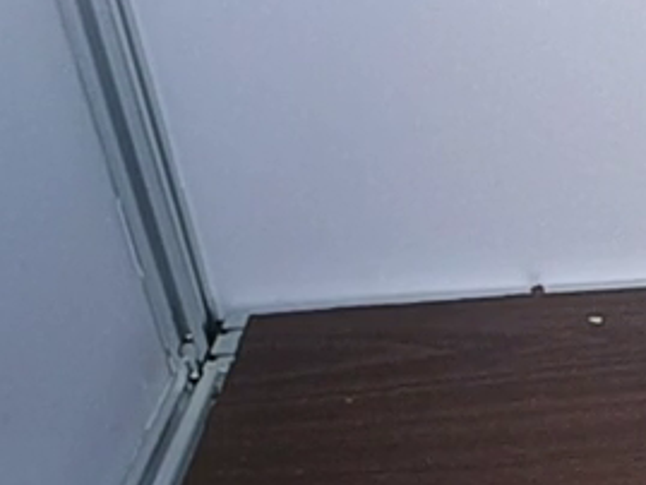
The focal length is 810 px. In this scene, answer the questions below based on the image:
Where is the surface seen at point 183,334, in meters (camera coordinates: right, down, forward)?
(-0.090, 0.059, 0.512)

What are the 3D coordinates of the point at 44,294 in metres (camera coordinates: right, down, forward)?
(-0.132, 0.023, 0.367)

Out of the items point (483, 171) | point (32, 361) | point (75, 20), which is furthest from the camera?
point (483, 171)

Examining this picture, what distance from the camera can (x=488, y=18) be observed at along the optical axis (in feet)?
1.426

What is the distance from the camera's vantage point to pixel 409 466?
0.346 metres

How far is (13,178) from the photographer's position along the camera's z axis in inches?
13.87

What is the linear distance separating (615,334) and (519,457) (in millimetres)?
113

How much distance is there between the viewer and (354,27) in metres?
0.447

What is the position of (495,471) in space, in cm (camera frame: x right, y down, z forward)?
(7.6, 9.7, 33.4)

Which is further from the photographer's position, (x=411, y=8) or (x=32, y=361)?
(x=411, y=8)

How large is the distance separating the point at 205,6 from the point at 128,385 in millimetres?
223

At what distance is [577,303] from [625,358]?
0.063 meters

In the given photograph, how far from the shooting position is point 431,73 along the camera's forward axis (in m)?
0.452

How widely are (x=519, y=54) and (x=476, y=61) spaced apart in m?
0.025

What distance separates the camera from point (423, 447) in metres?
0.357

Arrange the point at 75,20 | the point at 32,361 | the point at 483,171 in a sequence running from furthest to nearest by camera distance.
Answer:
the point at 483,171 → the point at 75,20 → the point at 32,361

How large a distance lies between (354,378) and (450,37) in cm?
19.5

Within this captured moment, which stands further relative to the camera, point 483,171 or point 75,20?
point 483,171

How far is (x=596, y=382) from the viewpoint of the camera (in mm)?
380

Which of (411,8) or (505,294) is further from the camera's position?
(505,294)

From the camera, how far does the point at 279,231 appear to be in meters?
0.504

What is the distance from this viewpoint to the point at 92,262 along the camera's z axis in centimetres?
42.5

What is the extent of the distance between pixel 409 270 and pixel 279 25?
0.552ft
